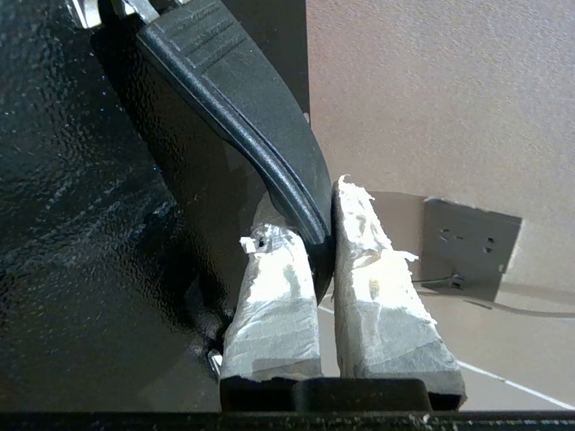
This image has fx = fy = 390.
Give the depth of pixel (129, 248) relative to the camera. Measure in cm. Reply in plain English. The z-distance from the camera to pixel (129, 248) is 11.5 cm.
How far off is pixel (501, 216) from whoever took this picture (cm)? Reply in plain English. Looking through the camera, pixel (501, 216) is about 37.6 cm away.
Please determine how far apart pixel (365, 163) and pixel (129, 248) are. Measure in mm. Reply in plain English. The Euclidean distance from pixel (365, 163) to pixel (129, 248) measures 332 mm.
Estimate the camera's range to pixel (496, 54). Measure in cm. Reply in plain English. From the lens, pixel (496, 54) is about 27.5 cm away.
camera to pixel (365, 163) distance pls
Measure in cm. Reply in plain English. In this image, the depth of pixel (365, 163) is roughly 41.2 cm.
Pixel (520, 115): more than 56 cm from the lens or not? No.
